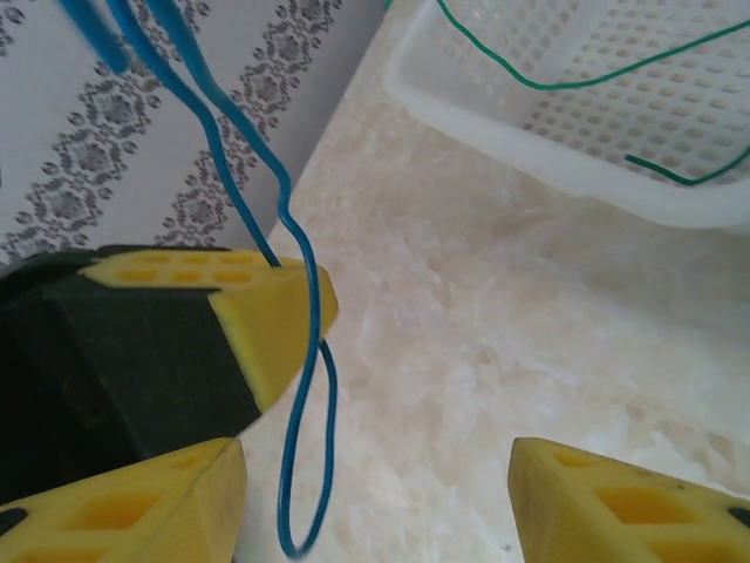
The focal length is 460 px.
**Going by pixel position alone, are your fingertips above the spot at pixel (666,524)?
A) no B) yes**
B

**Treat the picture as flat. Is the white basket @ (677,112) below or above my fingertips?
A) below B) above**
B

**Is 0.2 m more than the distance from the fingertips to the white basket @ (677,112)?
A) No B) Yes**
A

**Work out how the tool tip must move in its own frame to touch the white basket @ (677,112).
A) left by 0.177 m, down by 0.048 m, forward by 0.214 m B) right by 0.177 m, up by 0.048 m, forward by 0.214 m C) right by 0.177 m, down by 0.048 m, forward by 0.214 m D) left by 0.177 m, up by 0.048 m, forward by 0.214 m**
B

